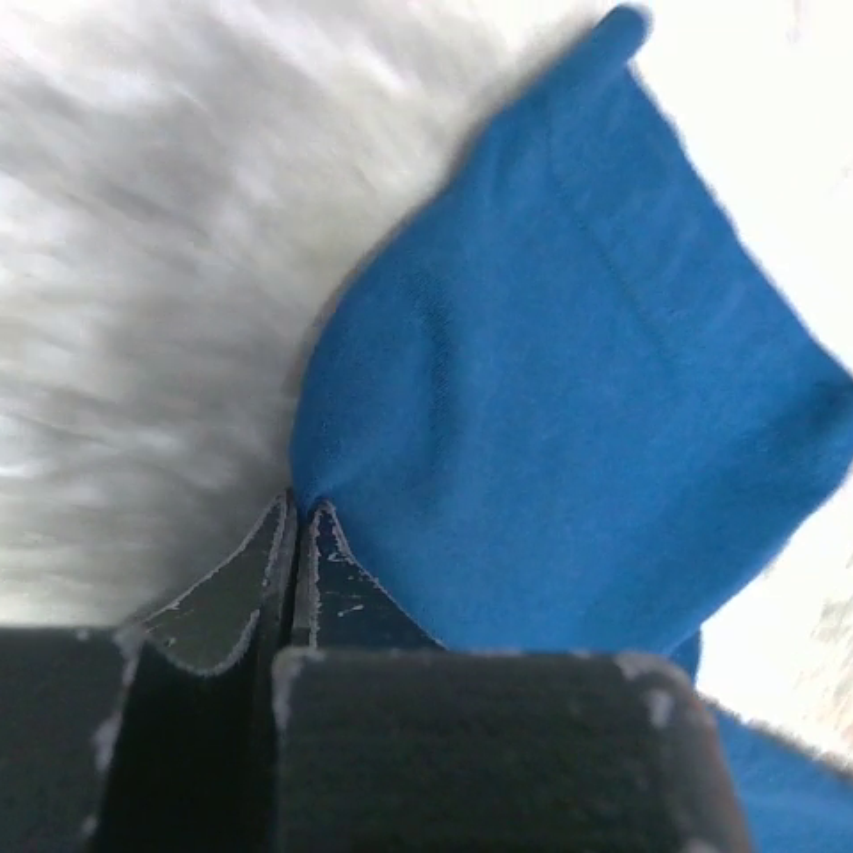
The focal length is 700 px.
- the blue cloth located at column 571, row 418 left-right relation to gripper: right
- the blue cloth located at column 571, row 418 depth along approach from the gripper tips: 4 cm
